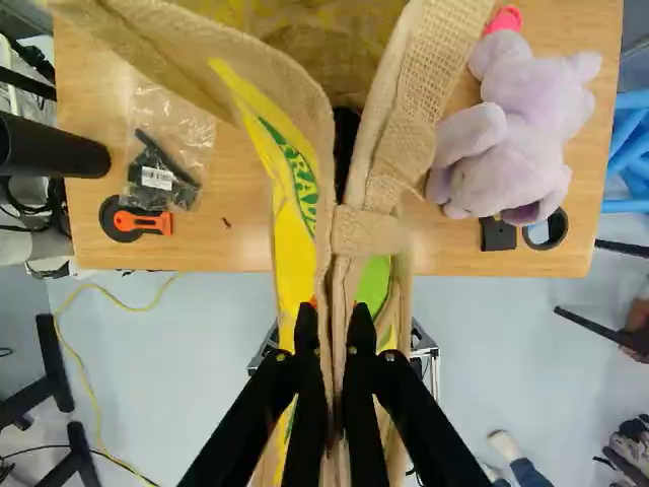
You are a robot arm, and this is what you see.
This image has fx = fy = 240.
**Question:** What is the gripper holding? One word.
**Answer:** Bag

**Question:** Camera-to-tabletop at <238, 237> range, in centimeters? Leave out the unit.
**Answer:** 47.9

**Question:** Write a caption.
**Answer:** A robot gripper handles a burlap bag beside a wooden table with a plush toy on it.

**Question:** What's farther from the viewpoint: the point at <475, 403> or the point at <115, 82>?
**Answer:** point at <475, 403>

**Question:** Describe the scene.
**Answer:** Black gripper fingers are at a burlap bag with yellow and green printing, in front of a wooden table. A pale purple plush toy lies on the right of the table, and a clear plastic bag of dark parts and an orange-handled tool are on the left. The floor is light grey, with a yellow cable on it and part of a person's leg and shoe in view.

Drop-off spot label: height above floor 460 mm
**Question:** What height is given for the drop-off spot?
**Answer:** The drop-off spot's height is given as 460 mm above the floor.

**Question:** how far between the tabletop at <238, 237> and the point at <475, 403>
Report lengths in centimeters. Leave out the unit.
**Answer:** 158.8

